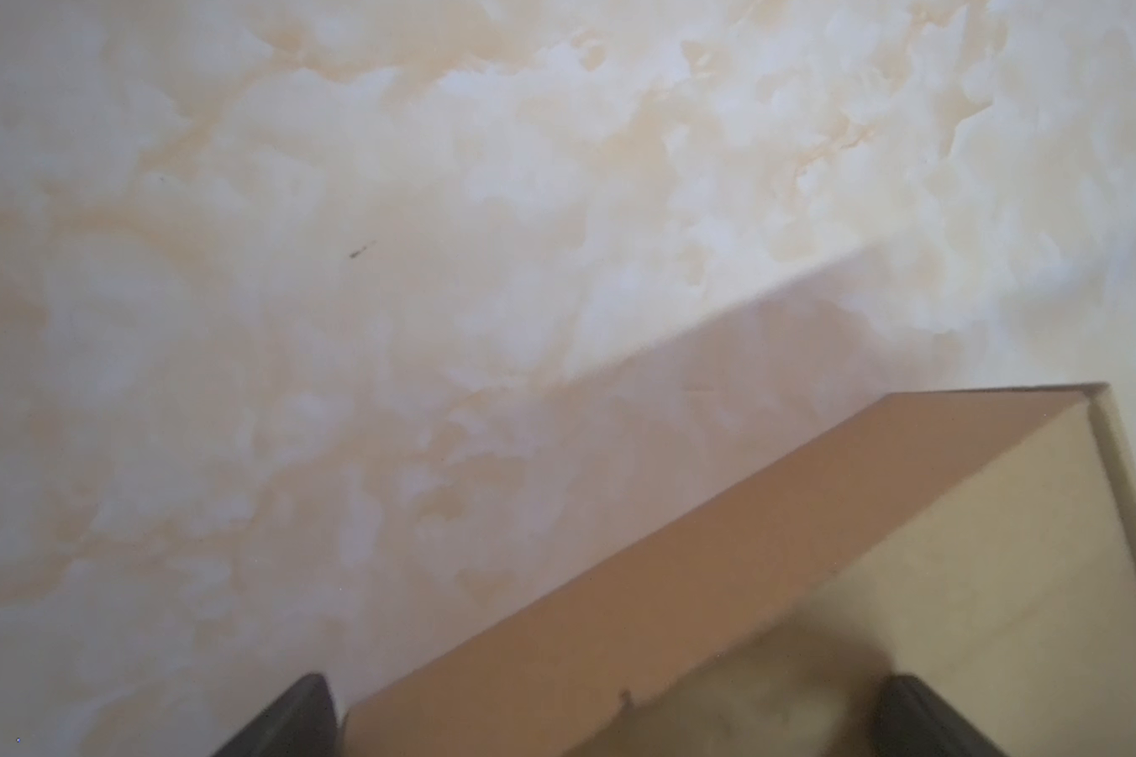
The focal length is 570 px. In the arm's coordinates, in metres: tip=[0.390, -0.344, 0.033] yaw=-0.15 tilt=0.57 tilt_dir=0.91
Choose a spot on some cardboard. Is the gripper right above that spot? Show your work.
Cardboard: at (635, 742)
Going straight down, the gripper lands at: (596, 712)
Offset right in the image ≈ 0.000 m
Offset up in the image ≈ 0.004 m
Image right, in the arm's axes = (cos(yaw), sin(yaw)) = (cos(-0.15), sin(-0.15)) = (0.989, -0.149)
Image up, in the arm's axes = (-sin(yaw), cos(yaw)) = (0.149, 0.989)
Move = offset right * image right + offset up * image up = 0.000 * (0.989, -0.149) + 0.004 * (0.149, 0.989) = (0.001, 0.004) m
Goal = tip + move = (0.390, -0.344) + (0.001, 0.004) = (0.391, -0.340) m
Length of the move = sqrt(0.001^2 + 0.004^2) = 0.004 m
Lined up (within 0.02 m)? 0.004 < 0.02, so yes
